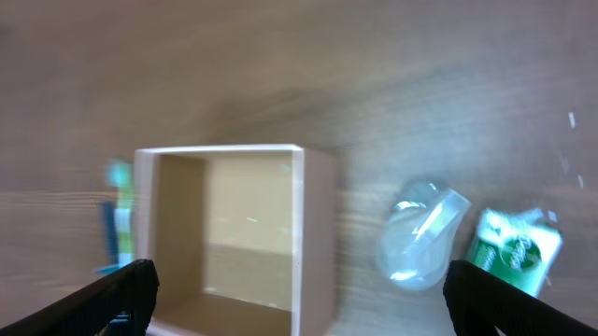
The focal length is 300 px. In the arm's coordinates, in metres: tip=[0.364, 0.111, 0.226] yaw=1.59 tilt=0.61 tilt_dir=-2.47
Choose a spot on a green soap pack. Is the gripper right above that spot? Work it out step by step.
Green soap pack: pixel (516, 245)
Spot straight below the gripper: (386, 210)
Offset right in the picture ~ 0.106 m
Offset up in the picture ~ -0.021 m
Picture right, in the arm's axes = (cos(yaw), sin(yaw)) = (cos(1.59), sin(1.59)) = (-0.019, 1.000)
Picture up, in the arm's axes = (-sin(yaw), cos(yaw)) = (-1.000, -0.019)
Move = offset right * picture right + offset up * picture up = 0.106 * (-0.019, 1.000) + (-0.021) * (-1.000, -0.019) = (0.019, 0.106) m
New position = tip + move = (0.364, 0.111) + (0.019, 0.106) = (0.383, 0.217) m
Distance to move = sqrt(0.019**2 + 0.106**2) = 0.108 m
Lined up (within 0.02 m)? 0.108 >= 0.02, so no
